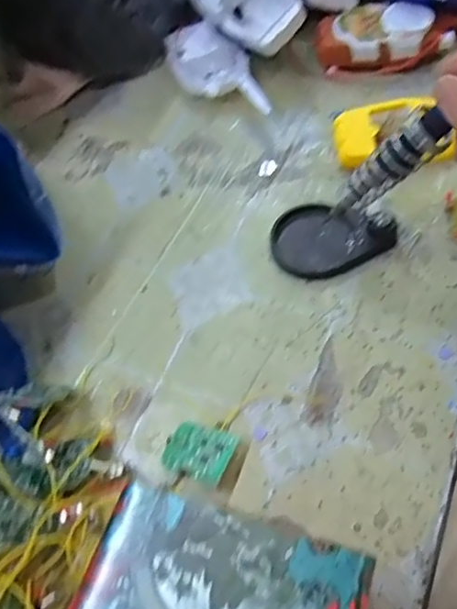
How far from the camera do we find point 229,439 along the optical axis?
337 mm

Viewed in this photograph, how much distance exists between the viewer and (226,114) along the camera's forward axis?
0.514 metres

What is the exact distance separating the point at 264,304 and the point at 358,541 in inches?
6.97

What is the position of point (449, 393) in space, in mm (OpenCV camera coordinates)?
(145, 59, 337)

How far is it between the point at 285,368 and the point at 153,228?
168 mm

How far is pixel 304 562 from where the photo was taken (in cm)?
21.7

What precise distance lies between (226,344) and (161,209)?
0.470 feet

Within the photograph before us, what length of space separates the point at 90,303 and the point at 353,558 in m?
0.275

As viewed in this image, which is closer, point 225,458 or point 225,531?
point 225,531

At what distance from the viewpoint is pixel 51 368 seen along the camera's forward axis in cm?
39.8

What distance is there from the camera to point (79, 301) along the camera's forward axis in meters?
0.421

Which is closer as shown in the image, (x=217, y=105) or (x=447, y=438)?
(x=447, y=438)

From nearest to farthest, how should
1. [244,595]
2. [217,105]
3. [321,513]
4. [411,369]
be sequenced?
[244,595] < [321,513] < [411,369] < [217,105]

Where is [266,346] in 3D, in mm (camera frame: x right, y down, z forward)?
(28, 31, 379)

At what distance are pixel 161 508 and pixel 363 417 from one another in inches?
5.90

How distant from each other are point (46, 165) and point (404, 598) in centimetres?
44.0

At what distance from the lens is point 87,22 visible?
0.515 metres

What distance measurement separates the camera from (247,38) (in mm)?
502

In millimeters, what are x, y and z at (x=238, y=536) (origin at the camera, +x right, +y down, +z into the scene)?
(5, 101, 229)

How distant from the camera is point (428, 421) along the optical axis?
329mm

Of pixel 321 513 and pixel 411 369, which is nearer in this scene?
pixel 321 513

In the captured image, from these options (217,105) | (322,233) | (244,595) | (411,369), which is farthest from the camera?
(217,105)

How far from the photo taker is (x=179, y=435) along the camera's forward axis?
35.3cm
